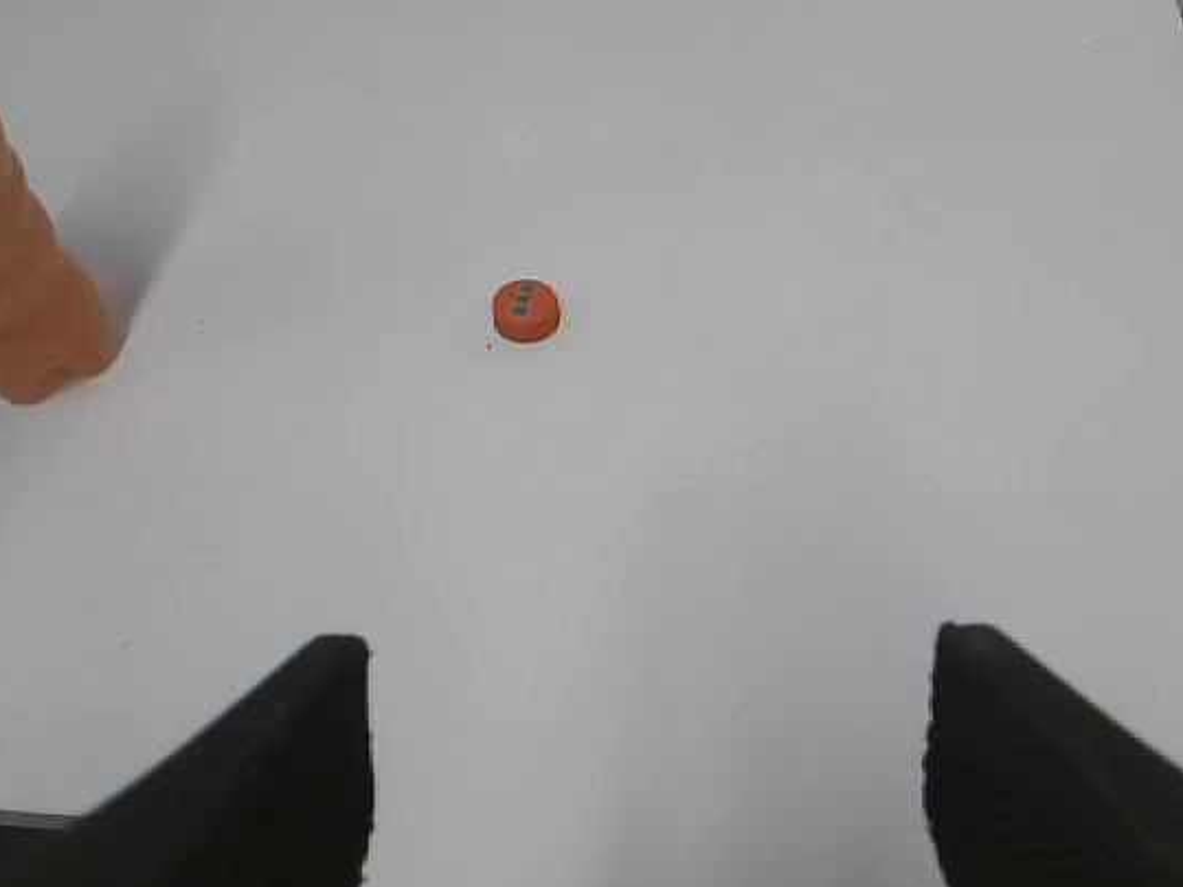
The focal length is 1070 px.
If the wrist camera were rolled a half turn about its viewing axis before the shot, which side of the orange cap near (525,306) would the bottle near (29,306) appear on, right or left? Right.
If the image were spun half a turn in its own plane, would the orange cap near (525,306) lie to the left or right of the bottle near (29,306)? Left.
